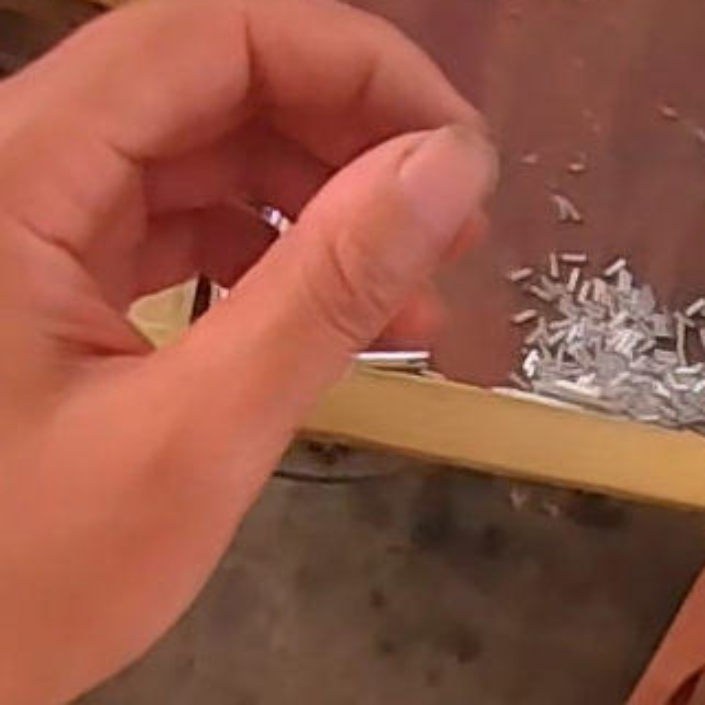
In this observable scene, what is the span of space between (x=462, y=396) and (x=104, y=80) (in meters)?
0.13

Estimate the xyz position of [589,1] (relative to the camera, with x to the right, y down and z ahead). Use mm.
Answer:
(61, -91, 316)

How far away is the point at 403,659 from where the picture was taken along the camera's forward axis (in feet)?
2.66

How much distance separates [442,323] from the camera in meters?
0.31

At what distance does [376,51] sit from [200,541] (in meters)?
0.07

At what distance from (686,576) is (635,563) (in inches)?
1.56

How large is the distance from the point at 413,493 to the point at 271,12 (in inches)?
25.24

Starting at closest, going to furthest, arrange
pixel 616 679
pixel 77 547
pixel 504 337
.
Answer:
pixel 77 547 < pixel 504 337 < pixel 616 679

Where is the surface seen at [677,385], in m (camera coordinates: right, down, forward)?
(0.083, 0.008, 0.307)

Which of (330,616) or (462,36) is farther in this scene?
(330,616)

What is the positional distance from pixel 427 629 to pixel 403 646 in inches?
0.77

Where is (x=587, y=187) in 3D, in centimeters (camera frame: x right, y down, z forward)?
(6.0, -4.2, 31.0)

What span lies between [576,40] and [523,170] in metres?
0.04

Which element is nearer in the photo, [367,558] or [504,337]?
[504,337]

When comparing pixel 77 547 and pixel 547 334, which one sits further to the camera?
pixel 547 334

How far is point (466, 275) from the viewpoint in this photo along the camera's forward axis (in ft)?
1.01

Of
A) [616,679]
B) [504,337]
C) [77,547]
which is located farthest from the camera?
[616,679]

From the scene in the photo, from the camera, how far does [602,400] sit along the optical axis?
0.30m

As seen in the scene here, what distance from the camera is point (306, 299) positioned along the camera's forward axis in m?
0.17

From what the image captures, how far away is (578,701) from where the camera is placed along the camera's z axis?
800 millimetres

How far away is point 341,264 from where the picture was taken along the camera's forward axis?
16.8 cm

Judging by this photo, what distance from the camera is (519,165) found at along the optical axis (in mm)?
310

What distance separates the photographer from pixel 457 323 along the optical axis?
30.6 cm
